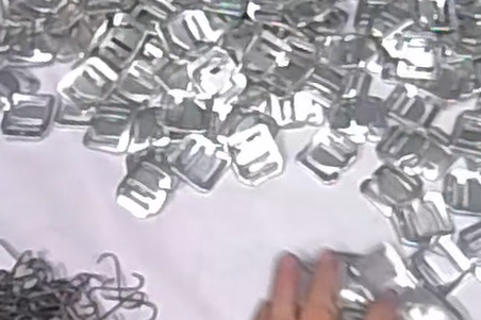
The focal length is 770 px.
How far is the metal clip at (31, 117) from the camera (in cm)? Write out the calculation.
Endpoints: (1, 118), (53, 118)
Physical span ≈ 3.4 cm
Span in pixels = 53 − 1 = 52 px
Distance from the camera = focal length × physical span / span in pixels = 770 × 3.4 / 52 = 50.3 cm
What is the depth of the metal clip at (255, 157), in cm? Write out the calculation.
Endpoints: (244, 128), (265, 181)
Physical span ≈ 3.7 cm
Span in pixels = √((265 − 244)² + (181 − 128)²) = 57 px
Distance from the camera = focal length × physical span / span in pixels = 770 × 3.7 / 57 = 50.0 cm
